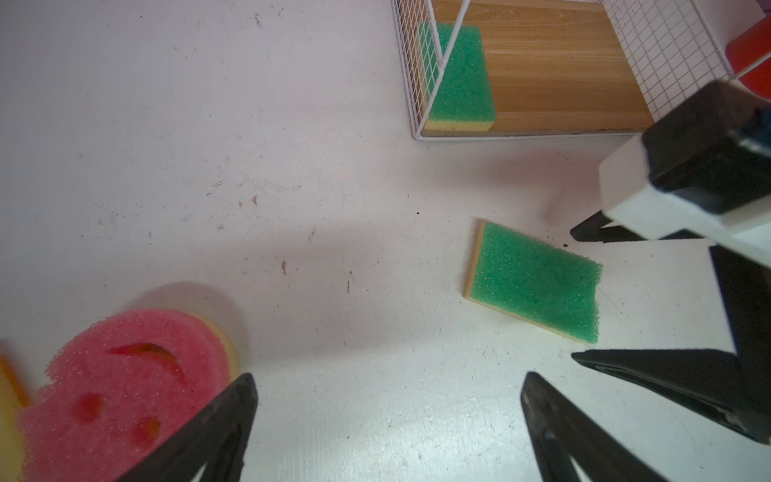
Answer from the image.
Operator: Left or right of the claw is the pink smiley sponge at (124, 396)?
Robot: left
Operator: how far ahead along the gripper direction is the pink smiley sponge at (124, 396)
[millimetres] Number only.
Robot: 40
